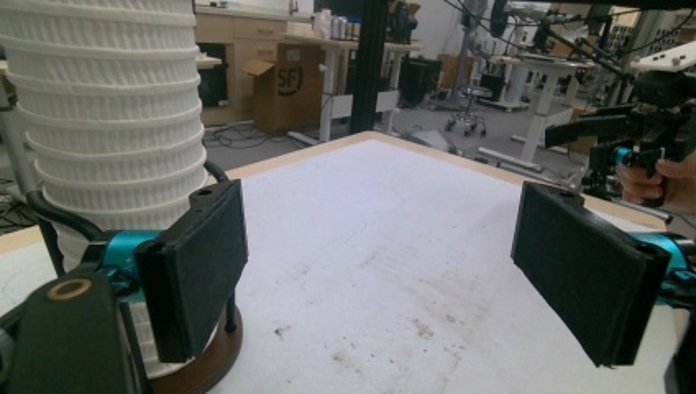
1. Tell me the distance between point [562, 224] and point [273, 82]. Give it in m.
Roughly 2.655 m in a straight line.
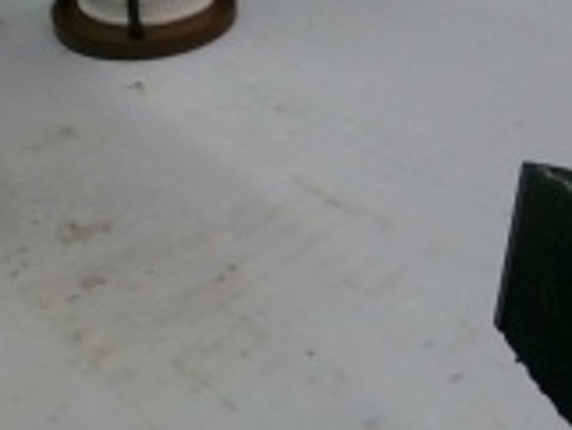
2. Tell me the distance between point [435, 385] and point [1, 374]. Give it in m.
Roughly 0.136 m in a straight line.
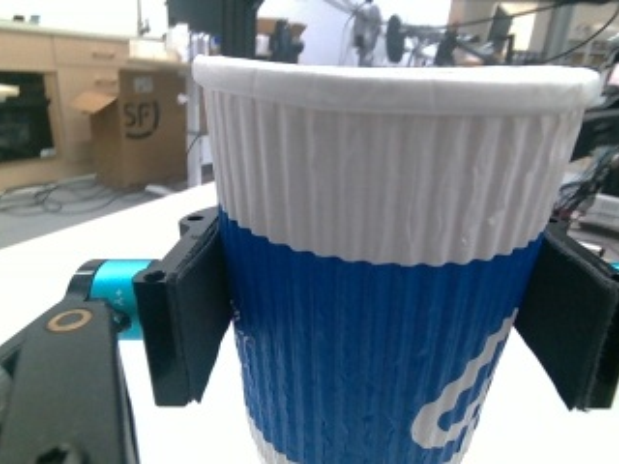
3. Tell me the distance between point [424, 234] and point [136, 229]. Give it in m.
Roughly 0.405 m in a straight line.
